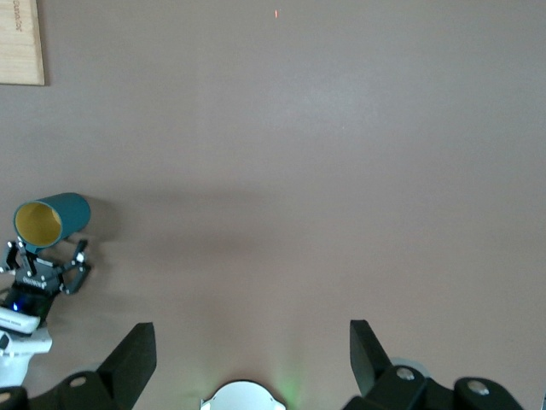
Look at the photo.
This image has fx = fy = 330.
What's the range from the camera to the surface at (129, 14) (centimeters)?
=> Maybe 57.5 cm.
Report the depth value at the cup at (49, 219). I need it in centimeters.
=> It's about 59.6 cm away.
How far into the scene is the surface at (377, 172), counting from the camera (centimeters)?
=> 62.9 cm.
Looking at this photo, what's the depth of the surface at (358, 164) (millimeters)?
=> I'd estimate 626 mm.
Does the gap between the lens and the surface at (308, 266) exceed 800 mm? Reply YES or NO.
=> NO.
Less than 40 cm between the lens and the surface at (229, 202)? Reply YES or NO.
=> NO.
